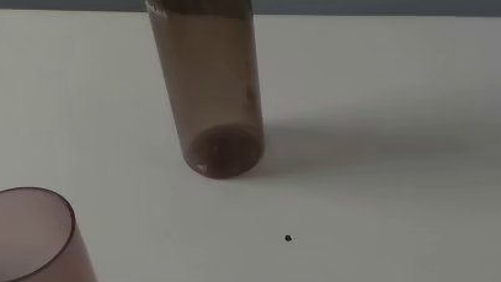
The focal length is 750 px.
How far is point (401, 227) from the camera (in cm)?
47.3
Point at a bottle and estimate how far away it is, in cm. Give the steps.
Pixel: (206, 62)
Edge pixels: (160, 61), (254, 52)
Apparent size = √((254 - 160)² + (61 - 52)²) = 94 px
True size ≈ 6.0 cm
Depth = focal length × true size / apparent size = 750 × 6.0 / 94 = 47.9 cm
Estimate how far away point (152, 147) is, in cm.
55.2
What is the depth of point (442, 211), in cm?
48.0
